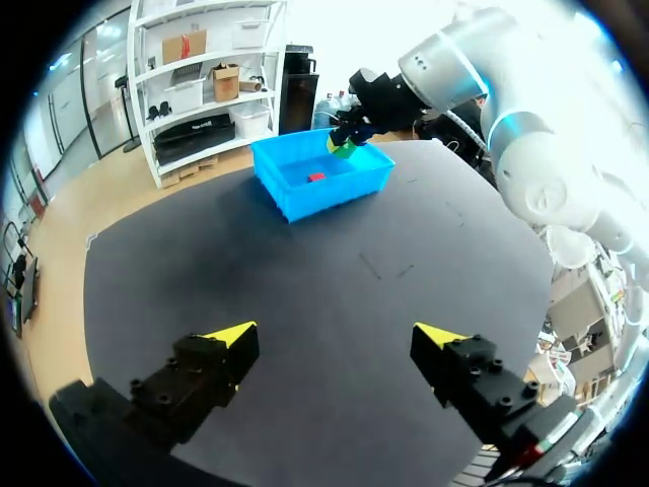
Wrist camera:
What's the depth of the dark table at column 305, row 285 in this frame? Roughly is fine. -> That's 28 cm.
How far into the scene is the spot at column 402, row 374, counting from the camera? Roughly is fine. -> 22 cm from the camera.
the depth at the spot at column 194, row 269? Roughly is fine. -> 26 cm, roughly.
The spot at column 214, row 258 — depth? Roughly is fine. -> Somewhere near 28 cm.
